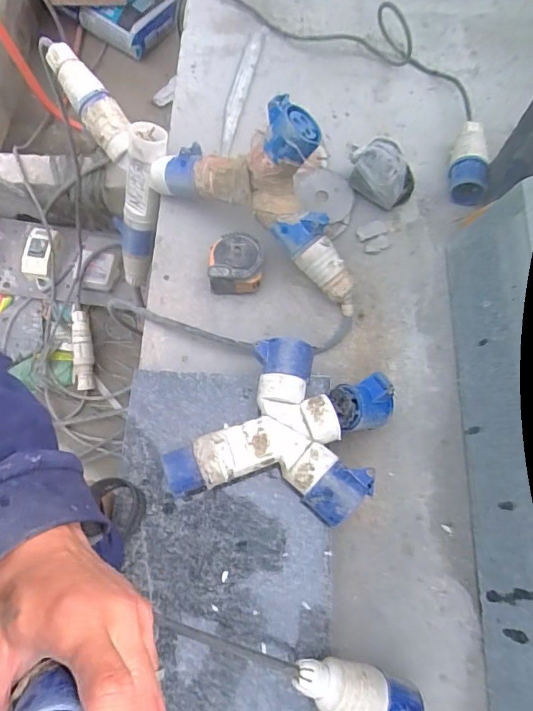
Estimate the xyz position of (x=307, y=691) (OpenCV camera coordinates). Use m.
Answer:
(0.034, 0.276, 0.392)

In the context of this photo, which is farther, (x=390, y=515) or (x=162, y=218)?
(x=162, y=218)

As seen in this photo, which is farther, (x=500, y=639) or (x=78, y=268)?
(x=78, y=268)

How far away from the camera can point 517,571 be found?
43.5cm

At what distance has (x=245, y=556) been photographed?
18.37 inches

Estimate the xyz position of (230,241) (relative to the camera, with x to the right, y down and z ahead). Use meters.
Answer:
(-0.043, -0.137, 0.573)

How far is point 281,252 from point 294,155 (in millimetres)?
143

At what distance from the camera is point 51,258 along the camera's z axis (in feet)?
4.255

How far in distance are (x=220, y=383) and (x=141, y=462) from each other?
11.6 cm

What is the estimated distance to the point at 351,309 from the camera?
0.571 m

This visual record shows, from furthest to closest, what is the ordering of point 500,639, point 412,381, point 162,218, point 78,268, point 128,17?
point 128,17 → point 78,268 → point 162,218 → point 412,381 → point 500,639

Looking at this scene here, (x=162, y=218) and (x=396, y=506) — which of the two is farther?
(x=162, y=218)

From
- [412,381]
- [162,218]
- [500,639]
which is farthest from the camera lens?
[162,218]

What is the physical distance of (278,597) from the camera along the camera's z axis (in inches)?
17.84

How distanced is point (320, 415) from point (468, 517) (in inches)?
7.99

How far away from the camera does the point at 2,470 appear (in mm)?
269

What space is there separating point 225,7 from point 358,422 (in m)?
0.674

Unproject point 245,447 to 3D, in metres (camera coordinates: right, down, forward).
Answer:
(-0.020, 0.089, 0.461)

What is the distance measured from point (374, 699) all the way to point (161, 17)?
1805 mm

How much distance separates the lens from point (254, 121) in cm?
67.7

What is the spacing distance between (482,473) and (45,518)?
41.7cm

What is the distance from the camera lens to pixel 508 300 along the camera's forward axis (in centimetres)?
48.6

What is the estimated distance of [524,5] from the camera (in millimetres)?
719
